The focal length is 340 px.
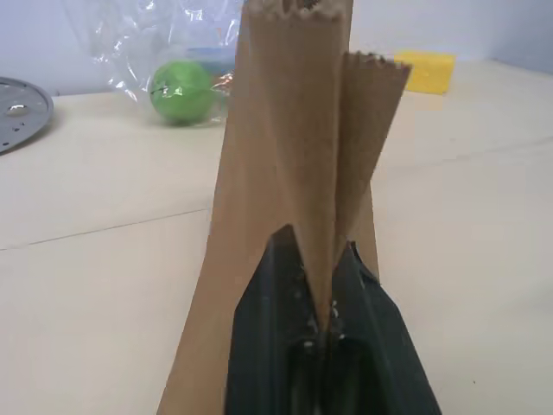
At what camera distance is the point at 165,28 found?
0.43m

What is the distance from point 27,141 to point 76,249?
21.1cm

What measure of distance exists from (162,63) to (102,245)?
26.8cm

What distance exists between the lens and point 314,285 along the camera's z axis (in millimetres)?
66

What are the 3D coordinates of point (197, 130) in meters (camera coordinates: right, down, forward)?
(-0.094, -0.091, 0.402)

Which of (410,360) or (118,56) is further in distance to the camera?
(118,56)

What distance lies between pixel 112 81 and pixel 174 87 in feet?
0.36

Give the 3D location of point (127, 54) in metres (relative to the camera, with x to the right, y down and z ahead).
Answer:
(-0.181, -0.186, 0.410)

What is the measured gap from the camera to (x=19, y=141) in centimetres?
35.8

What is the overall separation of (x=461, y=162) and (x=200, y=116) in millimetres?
290

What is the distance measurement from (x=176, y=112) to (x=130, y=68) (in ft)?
0.28

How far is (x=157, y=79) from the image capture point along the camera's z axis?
1.235 ft

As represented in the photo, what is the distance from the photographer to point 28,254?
0.24 meters

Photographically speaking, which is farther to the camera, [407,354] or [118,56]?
[118,56]

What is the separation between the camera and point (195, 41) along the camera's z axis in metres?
0.45

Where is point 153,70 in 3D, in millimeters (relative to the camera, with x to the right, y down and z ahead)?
(-148, -165, 409)

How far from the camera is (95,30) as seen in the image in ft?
1.38

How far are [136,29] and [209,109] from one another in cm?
15.3

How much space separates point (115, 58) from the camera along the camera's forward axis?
411mm

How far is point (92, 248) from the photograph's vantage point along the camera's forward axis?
0.25 meters
